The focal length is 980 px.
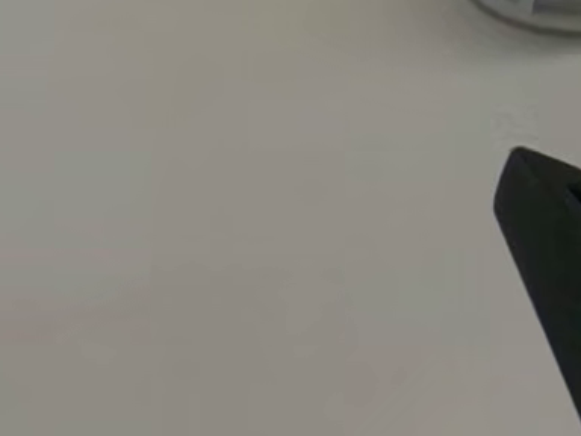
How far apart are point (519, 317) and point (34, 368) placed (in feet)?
0.359

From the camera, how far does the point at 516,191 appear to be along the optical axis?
12.9 cm

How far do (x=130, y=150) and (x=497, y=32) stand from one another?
124 mm

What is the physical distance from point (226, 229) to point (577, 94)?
11.3 cm

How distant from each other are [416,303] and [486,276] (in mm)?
18

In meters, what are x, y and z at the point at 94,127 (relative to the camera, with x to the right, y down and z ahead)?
(-0.057, -0.026, 0.281)

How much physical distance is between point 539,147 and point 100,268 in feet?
0.402

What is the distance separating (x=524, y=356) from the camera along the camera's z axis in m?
0.229

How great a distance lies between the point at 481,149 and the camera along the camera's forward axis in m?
0.280

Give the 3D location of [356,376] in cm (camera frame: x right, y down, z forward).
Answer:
(1.3, 3.4, 22.3)

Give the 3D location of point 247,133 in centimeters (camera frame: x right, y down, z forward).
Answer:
(-1.3, -2.4, 28.1)

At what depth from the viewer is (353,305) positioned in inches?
9.30

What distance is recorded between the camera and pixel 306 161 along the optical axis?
0.898 feet

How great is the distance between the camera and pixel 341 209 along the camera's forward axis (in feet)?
0.855

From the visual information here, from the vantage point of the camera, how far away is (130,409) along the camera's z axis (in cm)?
21.3

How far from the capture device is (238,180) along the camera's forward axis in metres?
0.267

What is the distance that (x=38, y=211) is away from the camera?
0.840 feet

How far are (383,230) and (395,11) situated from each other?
10.5 cm
